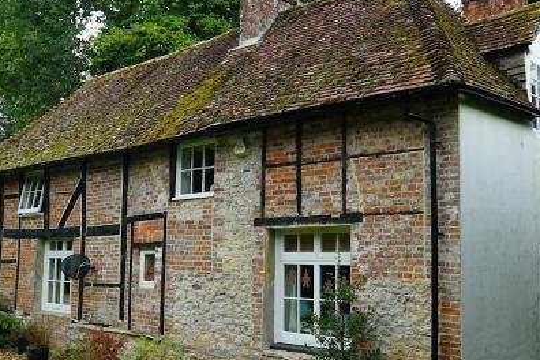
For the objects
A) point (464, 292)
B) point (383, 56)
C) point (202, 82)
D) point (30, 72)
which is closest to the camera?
point (464, 292)

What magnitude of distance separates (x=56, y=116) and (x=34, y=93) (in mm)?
5376

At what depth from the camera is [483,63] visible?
33.1 feet

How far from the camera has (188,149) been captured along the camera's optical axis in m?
11.9

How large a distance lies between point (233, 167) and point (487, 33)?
15.6ft

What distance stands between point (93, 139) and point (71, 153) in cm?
54

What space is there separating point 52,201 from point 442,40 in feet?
31.5

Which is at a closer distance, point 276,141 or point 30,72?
point 276,141

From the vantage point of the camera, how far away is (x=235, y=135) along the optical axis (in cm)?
1077

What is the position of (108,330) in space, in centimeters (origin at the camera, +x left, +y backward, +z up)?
(309, -1273, -288)

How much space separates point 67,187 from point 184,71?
3665mm

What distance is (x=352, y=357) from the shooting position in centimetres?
844

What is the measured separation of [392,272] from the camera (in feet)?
28.2

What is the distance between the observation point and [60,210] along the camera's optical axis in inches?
578

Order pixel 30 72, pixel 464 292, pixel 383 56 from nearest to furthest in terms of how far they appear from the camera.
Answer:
1. pixel 464 292
2. pixel 383 56
3. pixel 30 72

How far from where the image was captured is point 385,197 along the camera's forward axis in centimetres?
880

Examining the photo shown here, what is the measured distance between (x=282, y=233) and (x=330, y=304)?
1.50m

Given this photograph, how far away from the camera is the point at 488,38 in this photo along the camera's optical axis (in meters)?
10.8

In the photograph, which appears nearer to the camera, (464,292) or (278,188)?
(464,292)

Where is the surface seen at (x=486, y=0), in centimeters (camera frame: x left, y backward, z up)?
(-393, -1205, 326)

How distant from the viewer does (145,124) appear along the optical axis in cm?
1315

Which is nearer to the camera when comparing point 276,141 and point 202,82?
point 276,141

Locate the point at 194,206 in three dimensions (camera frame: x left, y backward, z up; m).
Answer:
(1.30, -11.42, -0.46)
